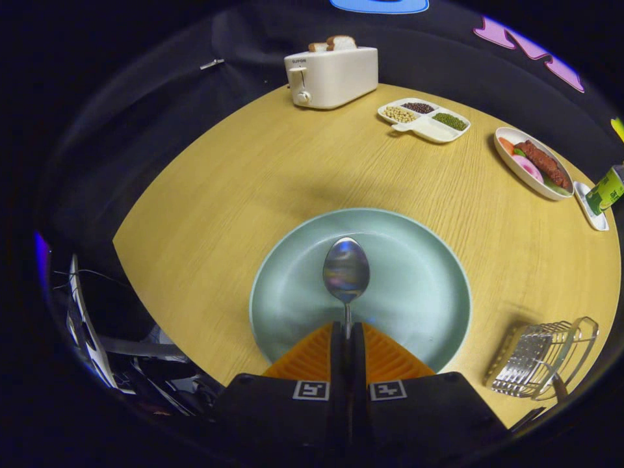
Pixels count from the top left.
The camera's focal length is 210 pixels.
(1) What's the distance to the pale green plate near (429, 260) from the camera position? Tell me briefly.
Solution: I'd estimate 17.9 centimetres.
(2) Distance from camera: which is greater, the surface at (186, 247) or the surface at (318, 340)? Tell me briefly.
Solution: The surface at (186, 247) is further away.
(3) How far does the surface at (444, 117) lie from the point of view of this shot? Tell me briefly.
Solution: About 29.4 centimetres.
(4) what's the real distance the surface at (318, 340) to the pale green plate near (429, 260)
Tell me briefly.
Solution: ~13.5 centimetres
